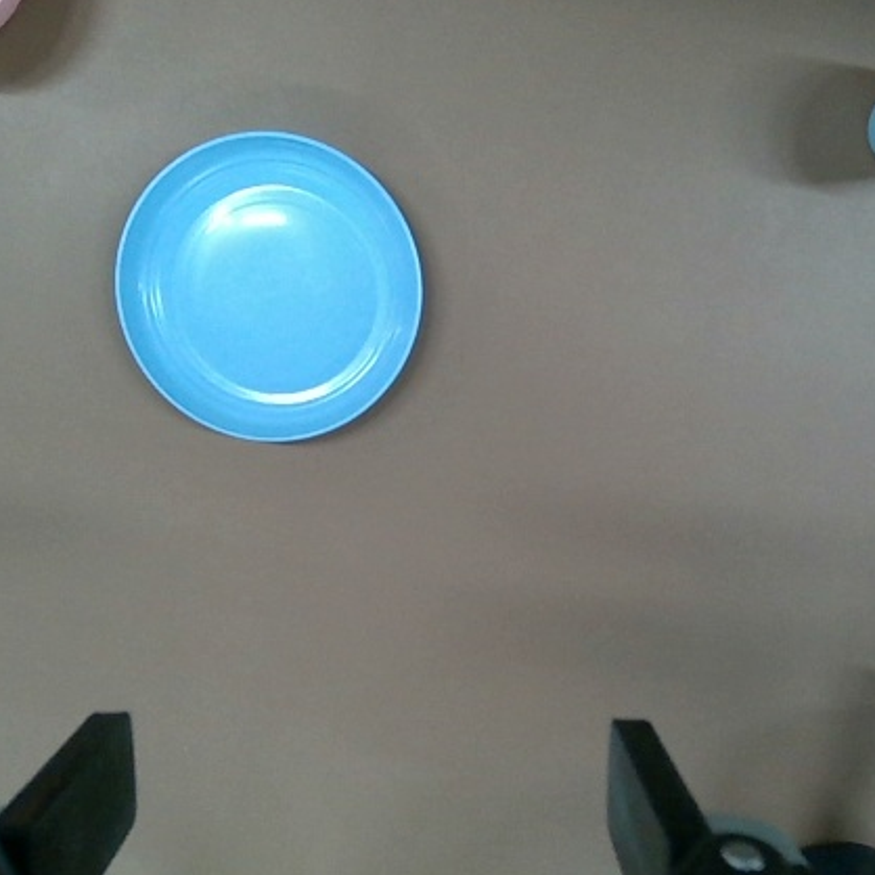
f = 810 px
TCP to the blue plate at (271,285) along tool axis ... 39.5 centimetres.
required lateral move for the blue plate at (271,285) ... Left.
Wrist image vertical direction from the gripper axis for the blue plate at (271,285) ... Up.
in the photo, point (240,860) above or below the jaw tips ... Below.
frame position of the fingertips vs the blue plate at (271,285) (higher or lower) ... Lower.
